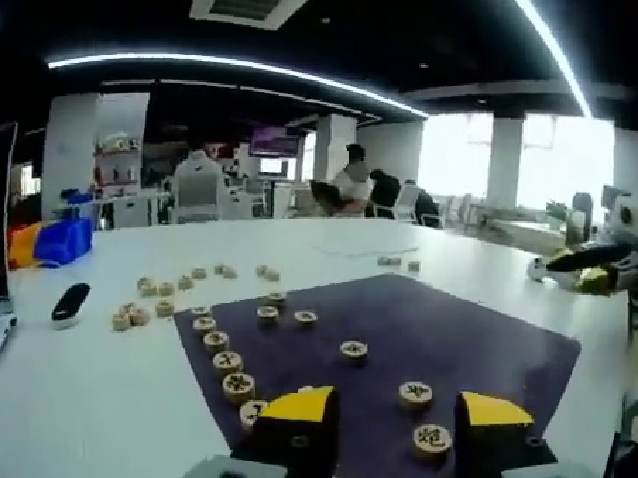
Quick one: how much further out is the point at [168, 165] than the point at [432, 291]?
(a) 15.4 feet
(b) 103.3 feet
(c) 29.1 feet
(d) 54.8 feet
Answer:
a
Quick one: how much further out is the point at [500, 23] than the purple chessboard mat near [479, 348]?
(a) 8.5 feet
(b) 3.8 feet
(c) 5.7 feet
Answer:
c
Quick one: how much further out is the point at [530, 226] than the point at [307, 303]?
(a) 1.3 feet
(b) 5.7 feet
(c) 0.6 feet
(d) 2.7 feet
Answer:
b
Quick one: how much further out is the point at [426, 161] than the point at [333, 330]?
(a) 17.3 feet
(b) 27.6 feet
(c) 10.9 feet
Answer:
a
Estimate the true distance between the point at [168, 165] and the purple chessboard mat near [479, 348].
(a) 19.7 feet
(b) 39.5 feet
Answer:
a
